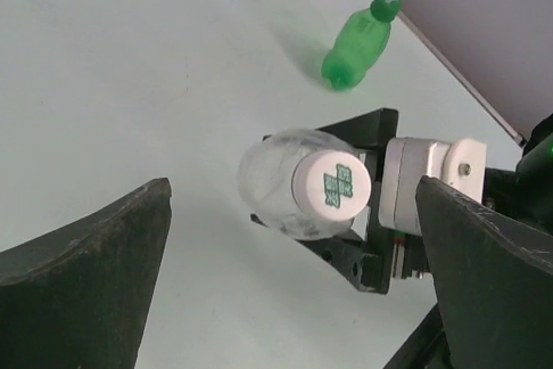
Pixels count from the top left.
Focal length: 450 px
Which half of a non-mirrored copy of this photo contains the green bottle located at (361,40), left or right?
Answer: Right
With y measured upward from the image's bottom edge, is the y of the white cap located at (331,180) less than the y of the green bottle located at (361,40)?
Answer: Yes
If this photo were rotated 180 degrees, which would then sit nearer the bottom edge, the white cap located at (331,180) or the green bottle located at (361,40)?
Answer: The green bottle
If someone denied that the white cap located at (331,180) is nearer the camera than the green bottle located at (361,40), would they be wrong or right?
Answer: Wrong
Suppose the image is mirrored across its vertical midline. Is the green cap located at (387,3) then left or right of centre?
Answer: Left
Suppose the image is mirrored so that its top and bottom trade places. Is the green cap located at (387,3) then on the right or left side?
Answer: Right
